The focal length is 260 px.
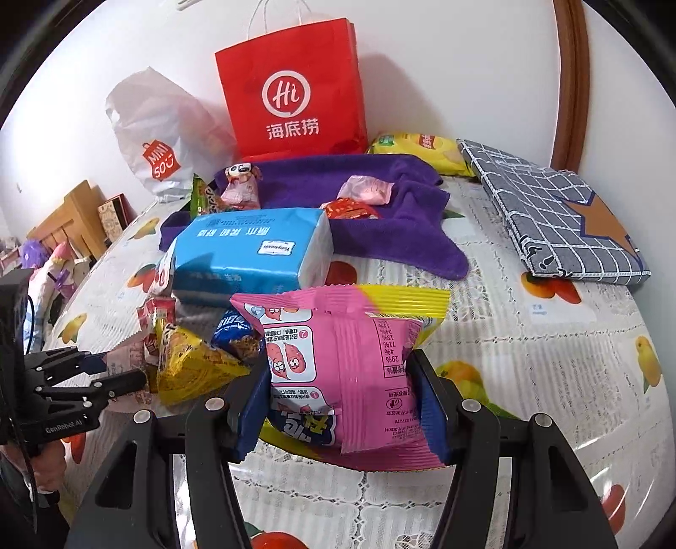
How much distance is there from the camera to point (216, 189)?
38.9 centimetres

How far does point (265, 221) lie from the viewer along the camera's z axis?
0.212 m

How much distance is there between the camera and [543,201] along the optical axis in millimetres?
288

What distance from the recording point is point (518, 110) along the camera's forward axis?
349mm

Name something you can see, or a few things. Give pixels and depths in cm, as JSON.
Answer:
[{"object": "folded checked cloth", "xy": [549, 211], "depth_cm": 26.4}, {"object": "yellow chip bag", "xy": [423, 148], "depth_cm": 38.1}, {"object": "red paper bag", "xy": [292, 89], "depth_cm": 31.2}, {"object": "white Miniso bag", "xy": [156, 139], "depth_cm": 33.1}, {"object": "purple towel", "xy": [380, 211], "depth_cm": 29.8}, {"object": "blue tissue pack", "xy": [249, 249], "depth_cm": 19.0}]

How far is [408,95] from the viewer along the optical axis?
387 mm

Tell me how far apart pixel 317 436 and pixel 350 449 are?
14mm

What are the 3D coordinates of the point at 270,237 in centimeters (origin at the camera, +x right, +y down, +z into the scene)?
(-5.7, -3.9, 19.5)

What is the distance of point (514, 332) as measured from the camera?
17.8 centimetres

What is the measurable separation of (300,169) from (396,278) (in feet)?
0.925

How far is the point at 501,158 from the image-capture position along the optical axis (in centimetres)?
37.9

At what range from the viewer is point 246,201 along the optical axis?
1.118 ft

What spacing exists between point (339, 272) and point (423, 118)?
395 mm

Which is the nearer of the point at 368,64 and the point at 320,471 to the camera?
the point at 320,471

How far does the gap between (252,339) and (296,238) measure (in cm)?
8.4

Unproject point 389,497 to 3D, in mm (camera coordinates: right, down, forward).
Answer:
(26, 120, 111)

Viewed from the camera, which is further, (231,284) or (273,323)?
(231,284)

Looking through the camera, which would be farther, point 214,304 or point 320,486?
point 214,304
